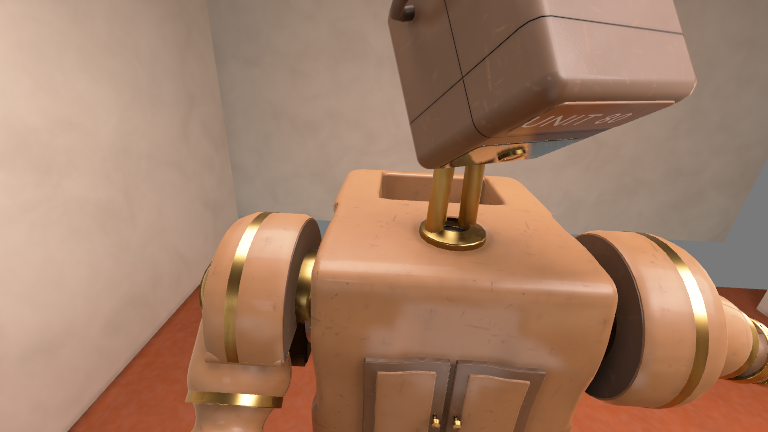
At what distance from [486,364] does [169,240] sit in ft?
8.485

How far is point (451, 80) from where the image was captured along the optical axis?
0.821 ft

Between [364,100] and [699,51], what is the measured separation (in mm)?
3125

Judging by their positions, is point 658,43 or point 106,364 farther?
point 106,364

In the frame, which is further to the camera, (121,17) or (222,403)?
(121,17)

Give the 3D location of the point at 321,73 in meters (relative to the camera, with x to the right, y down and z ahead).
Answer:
(-0.612, -1.395, 3.339)

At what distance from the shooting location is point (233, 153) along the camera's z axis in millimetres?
3709

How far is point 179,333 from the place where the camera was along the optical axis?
2.301 m

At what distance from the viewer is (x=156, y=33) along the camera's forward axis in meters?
2.146

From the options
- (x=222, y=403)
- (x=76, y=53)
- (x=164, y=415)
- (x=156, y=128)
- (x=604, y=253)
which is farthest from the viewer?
(x=156, y=128)

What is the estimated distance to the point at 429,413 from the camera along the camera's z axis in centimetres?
38.8

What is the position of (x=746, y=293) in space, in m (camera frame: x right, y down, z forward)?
(3.196, 0.683, 3.007)

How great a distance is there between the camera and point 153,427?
172.0 centimetres

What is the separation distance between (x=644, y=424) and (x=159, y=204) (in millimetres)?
3166

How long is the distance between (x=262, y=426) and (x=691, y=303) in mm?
455

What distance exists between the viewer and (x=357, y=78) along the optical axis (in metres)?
3.345

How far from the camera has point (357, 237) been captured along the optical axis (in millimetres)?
385

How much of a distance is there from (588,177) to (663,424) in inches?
97.29

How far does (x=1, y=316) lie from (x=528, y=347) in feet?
6.508

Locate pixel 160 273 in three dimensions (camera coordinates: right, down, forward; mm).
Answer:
(-1513, 389, 2309)

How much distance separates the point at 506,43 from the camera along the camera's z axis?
7.90 inches

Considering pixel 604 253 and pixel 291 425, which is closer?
pixel 604 253

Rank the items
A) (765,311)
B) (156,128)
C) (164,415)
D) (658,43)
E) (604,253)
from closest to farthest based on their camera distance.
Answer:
(658,43) → (604,253) → (164,415) → (156,128) → (765,311)
